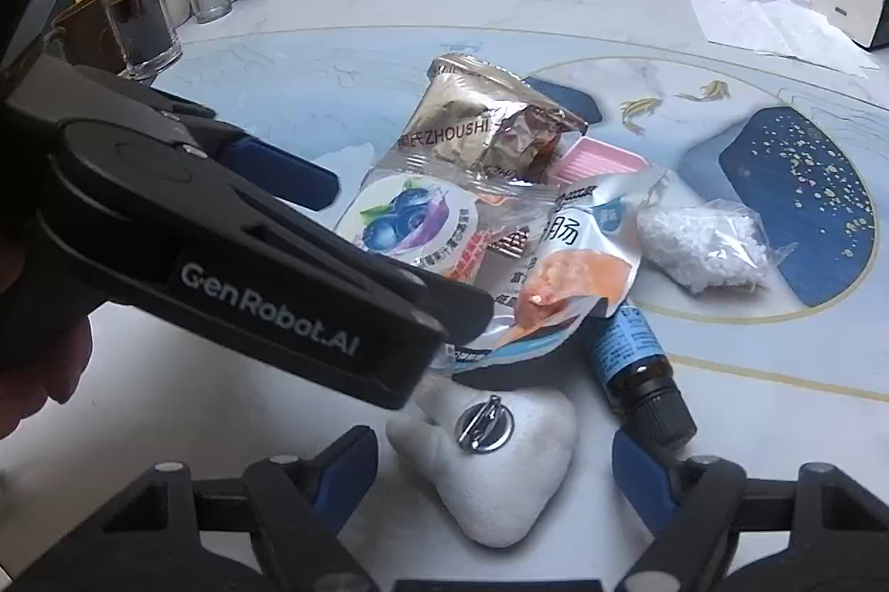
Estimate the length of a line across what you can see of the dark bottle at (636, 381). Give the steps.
Real size ≈ 2.4 cm
Opposite edges: (608, 396), (670, 365)
Size in the image = sqrt((670 - 608)^2 + (396 - 365)^2) = 69 px
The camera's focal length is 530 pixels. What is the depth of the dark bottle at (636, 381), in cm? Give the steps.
Depth = focal length * real size / size in the image = 530 * 2.4 / 69 = 18.4 cm
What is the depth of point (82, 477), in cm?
17.0
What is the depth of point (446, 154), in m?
0.22
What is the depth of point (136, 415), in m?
0.19
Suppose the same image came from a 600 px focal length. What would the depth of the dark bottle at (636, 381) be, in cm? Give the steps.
Depth = focal length * real size / size in the image = 600 * 2.4 / 69 = 20.9 cm
